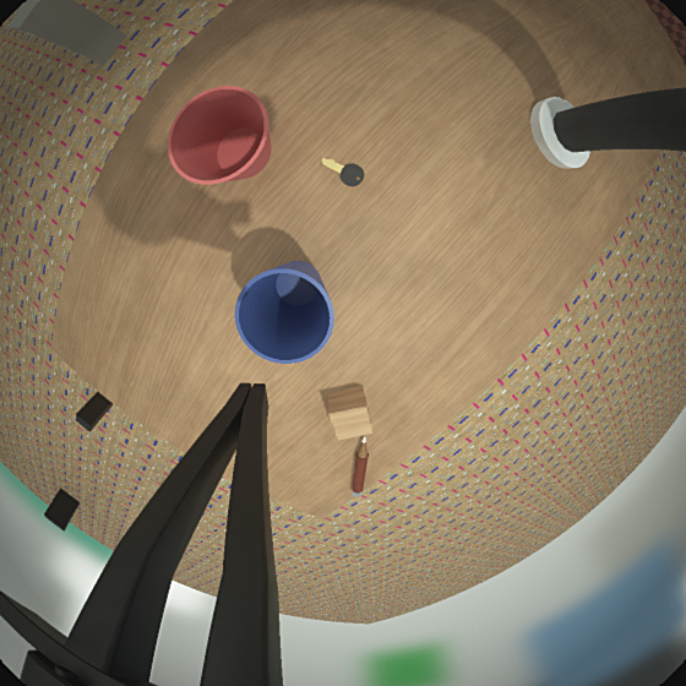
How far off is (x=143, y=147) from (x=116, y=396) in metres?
0.336

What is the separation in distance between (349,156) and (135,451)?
1941mm

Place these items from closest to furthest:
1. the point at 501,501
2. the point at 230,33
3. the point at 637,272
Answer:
1. the point at 230,33
2. the point at 637,272
3. the point at 501,501

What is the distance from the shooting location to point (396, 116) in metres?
0.217

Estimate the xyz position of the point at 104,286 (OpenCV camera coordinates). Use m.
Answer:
(-0.292, -0.070, 0.267)

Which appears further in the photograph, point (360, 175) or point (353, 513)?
point (353, 513)

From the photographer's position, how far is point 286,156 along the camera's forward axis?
231mm

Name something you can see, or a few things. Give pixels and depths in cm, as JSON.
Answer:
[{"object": "marker", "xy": [360, 469], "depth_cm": 38.0}, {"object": "key", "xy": [346, 172], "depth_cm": 23.8}, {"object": "block", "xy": [349, 413], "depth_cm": 30.5}, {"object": "cup", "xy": [286, 314], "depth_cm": 26.9}]

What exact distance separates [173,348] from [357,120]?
31.9 cm

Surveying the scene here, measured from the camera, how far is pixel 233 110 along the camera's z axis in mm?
176

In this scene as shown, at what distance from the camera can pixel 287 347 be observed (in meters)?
0.222

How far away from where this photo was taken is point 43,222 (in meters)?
0.794

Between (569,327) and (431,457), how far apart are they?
3.378 feet

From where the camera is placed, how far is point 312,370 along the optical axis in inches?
12.92

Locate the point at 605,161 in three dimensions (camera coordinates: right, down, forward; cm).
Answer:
(35.7, -24.7, 22.1)

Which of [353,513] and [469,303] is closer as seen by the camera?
[469,303]

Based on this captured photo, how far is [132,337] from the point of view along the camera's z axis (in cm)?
29.8

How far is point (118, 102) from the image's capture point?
0.640 m
